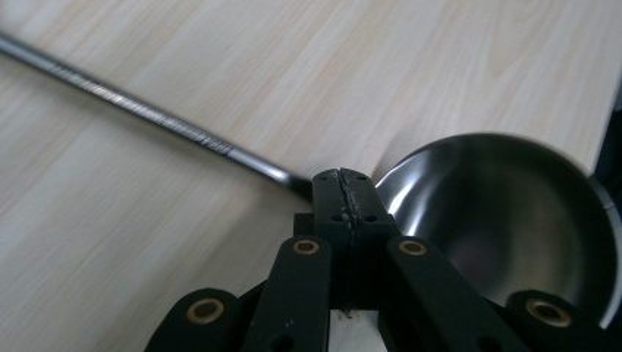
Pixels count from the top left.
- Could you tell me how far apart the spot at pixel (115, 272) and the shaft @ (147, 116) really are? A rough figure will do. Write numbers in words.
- Five centimetres
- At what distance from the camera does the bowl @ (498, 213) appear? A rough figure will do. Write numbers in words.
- Twelve centimetres
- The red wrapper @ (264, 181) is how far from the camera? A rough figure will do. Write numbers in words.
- Can't see any red wrapper
